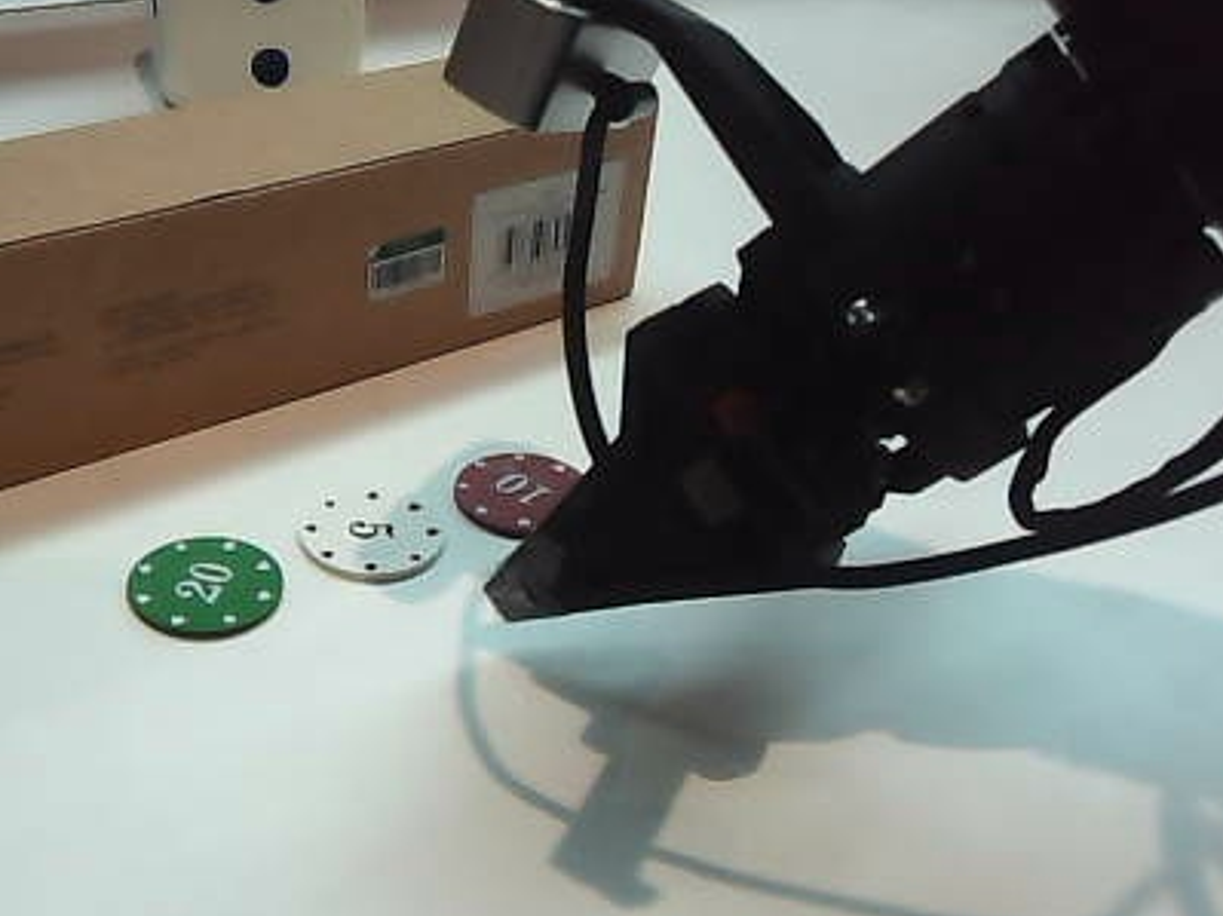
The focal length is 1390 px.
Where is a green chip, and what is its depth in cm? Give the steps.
Location: (194, 586)
Edge pixels: (127, 586), (280, 586)
Apparent span = 280 - 127 = 153 px
Actual span ≈ 3.7 cm
Distance from the camera = focal length × actual span / apparent span = 1390 × 3.7 / 153 = 33.6 cm
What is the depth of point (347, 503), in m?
0.37
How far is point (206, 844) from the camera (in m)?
0.28
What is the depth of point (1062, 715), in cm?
32.3
